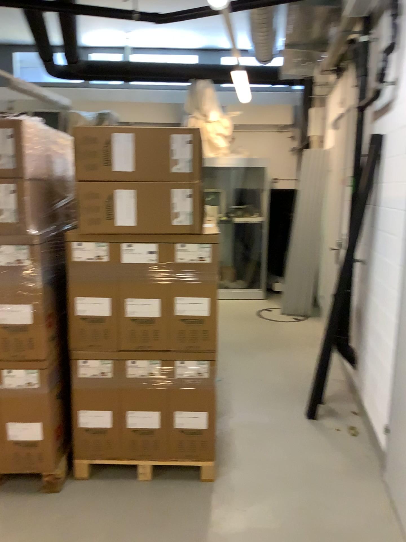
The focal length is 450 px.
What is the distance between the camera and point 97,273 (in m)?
2.29

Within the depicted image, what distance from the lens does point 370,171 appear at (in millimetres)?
3197

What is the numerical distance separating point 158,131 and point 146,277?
2.36ft

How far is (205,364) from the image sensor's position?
2375mm

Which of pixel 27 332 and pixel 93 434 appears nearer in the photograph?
pixel 27 332

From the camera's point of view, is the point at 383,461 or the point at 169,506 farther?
the point at 383,461

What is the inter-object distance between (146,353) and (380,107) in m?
1.96

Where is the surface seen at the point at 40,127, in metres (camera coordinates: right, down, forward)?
(-0.80, -0.68, 2.23)

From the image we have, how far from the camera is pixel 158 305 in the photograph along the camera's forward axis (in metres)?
2.31

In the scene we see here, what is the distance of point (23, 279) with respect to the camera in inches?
84.9

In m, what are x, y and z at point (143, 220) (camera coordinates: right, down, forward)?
(-0.29, -0.22, 2.23)

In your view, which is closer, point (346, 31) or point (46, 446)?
point (46, 446)

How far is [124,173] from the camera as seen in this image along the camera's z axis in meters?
2.19

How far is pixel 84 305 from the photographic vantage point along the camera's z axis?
2320 millimetres

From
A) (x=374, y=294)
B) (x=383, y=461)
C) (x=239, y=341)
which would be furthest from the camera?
(x=239, y=341)

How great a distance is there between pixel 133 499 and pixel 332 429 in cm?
140

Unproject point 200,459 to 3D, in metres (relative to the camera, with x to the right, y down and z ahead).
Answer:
(-0.01, 1.07, 2.48)

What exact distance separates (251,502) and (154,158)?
1.81 meters

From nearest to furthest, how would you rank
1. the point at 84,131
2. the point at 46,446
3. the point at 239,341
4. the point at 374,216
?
the point at 84,131
the point at 46,446
the point at 374,216
the point at 239,341

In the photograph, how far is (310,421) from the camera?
309 cm

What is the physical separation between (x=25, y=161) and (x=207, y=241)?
0.96 m

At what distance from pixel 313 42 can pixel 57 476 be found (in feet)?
13.6

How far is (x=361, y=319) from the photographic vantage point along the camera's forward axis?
3.32m
